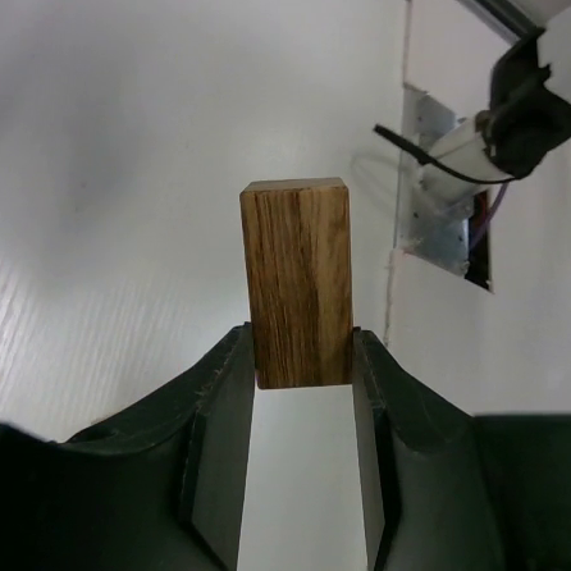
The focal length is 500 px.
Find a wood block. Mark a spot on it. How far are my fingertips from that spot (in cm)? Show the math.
Where the fingertips would meet: at (303, 342), depth ≈ 14.9 cm
Wood block: at (293, 220), depth ≈ 13.8 cm
Ahead = object depth - fingertip depth = 13.8 - 14.9 = -1.1 cm
Right of the fingertips ≈ -0.2 cm
Down from the fingertips ≈ -3.5 cm
Total distance = √(ahead² + right² + down²) = √((-1.1)² + (-0.2)² + (-3.5)²) = 3.7 cm
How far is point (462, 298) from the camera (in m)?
0.483
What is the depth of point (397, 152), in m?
0.500
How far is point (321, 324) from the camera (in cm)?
14.6
